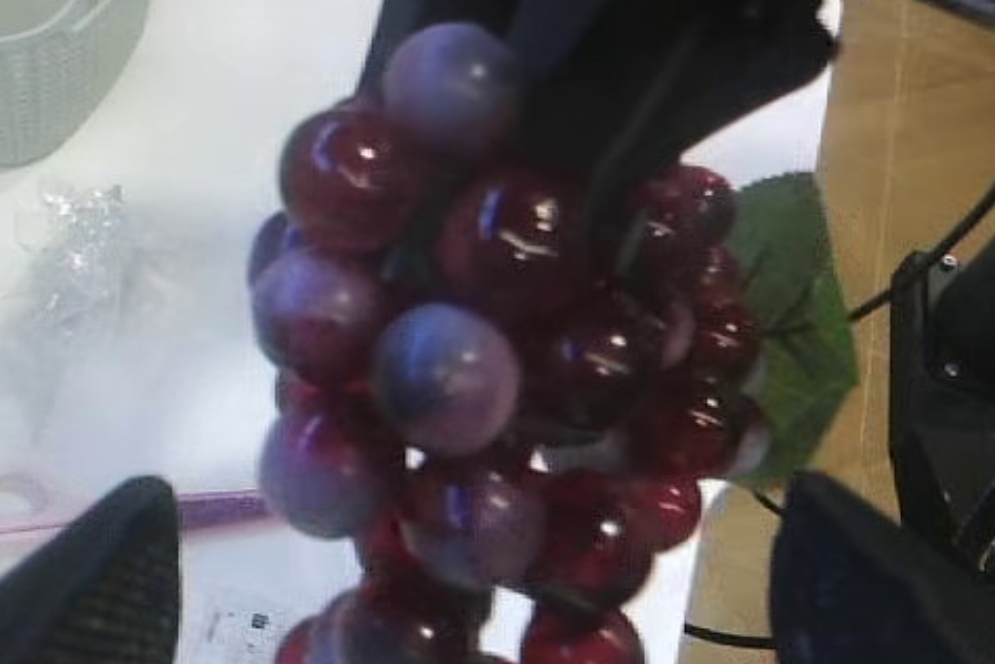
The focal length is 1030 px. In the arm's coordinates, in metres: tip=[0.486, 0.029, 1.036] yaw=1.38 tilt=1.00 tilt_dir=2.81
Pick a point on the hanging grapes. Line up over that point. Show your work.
Hanging grapes: at (458, 393)
Spot straight below the gripper: (471, 556)
Gap right in the picture ≈ -0.005 m
Gap up in the picture ≈ 0.012 m
Picture right, in the arm's axes = (cos(yaw), sin(yaw)) = (cos(1.38), sin(1.38)) = (0.190, 0.982)
Picture up, in the arm's axes = (-sin(yaw), cos(yaw)) = (-0.982, 0.190)
Move = gap right × picture right + gap up × picture up = -0.005 × (0.190, 0.982) + 0.012 × (-0.982, 0.190) = (-0.013, -0.003) m
Target = tip + move = (0.486, 0.029) + (-0.013, -0.003) = (0.473, 0.026) m
Distance to move = √((-0.013)² + (-0.003)²) = 0.013 m
Lined up before moving (within 0.02 m)? 0.013 < 0.02, so yes
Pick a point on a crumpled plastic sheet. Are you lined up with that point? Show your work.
Crumpled plastic sheet: at (82, 234)
Spot straight below the gripper: (471, 556)
Gap right in the picture ≈ -0.118 m
Gap up in the picture ≈ 0.240 m
Picture right, in the arm's axes = (cos(yaw), sin(yaw)) = (cos(1.38), sin(1.38)) = (0.190, 0.982)
Picture up, in the arm's axes = (-sin(yaw), cos(yaw)) = (-0.982, 0.190)
Move = gap right × picture right + gap up × picture up = -0.118 × (0.190, 0.982) + 0.240 × (-0.982, 0.190) = (-0.258, -0.070) m
Target = tip + move = (0.486, 0.029) + (-0.258, -0.070) = (0.228, -0.041) m
Distance to move = √((-0.258)² + (-0.070)²) = 0.267 m
Lined up (within 0.02 m)? 0.267 ≥ 0.02, so no
